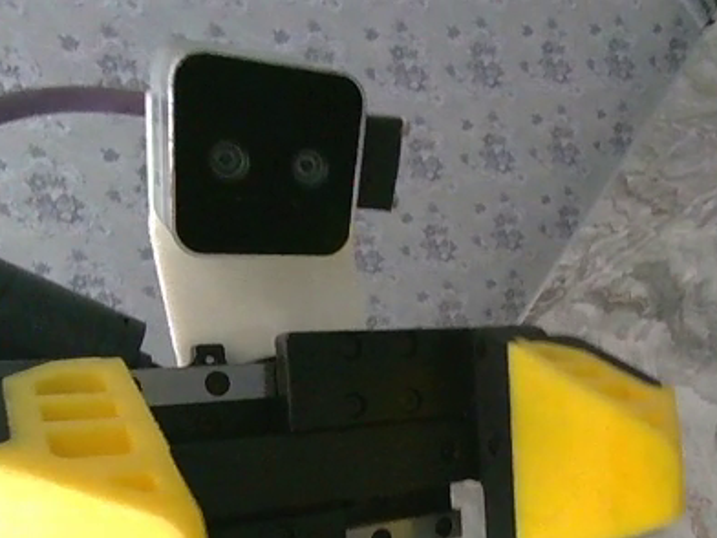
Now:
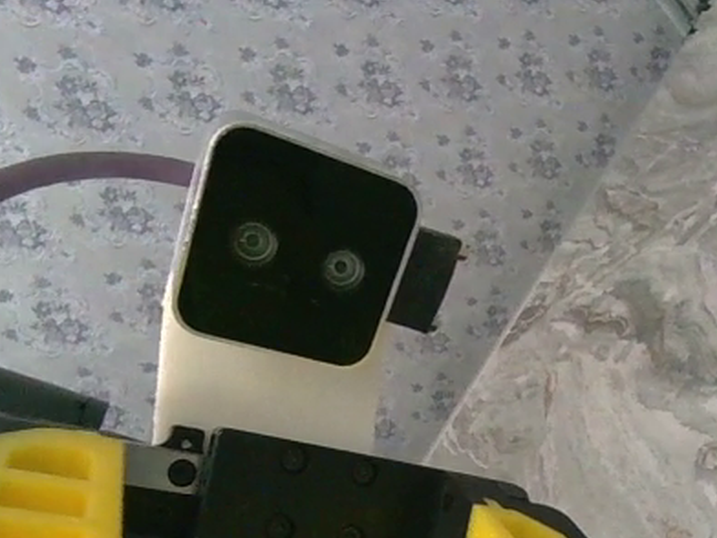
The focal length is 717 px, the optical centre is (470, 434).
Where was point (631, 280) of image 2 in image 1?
[651, 262]
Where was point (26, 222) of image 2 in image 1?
[66, 196]
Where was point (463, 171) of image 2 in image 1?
[485, 155]
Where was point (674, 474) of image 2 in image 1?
[694, 446]
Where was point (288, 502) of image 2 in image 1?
moved
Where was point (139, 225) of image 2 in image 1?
hidden
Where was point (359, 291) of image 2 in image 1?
moved
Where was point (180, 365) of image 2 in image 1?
moved
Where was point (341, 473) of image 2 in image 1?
moved
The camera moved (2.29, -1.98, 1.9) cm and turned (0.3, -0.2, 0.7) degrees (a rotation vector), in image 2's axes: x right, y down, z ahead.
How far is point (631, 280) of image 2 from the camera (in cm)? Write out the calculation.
In image 1: (651, 262)
Lens distortion: small
Corrected for the turn = (651, 262) rotated by (-0.3, 0.2, -0.7) degrees = (651, 264)
Shift in x = 651 - 631 = 20 px
Pixels from centre = 651 - 470 = 181 px
Depth = (focal length * move right - pixels from centre * move ahead) / shift = (717 * 2.29 - 181 * 1.9) / 20 = (1641.93 - 343.9) / 20 = 1298.03 / 20 = 64.9 cm
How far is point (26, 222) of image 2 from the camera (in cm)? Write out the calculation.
In image 1: (66, 196)
Lens distortion: small
Corrected for the turn = (66, 196) rotated by (-0.3, 0.2, -0.7) degrees = (67, 206)
Shift in x = 67 - 26 = 41 px
Pixels from centre = 67 - 470 = -403 px
Depth = (focal length * move right - pixels from centre * move ahead) / shift = (717 * 2.29 - (-403) * 1.9) / 41 = (1641.93 - (-765.7)) / 41 = 2407.63 / 41 = 58.7 cm
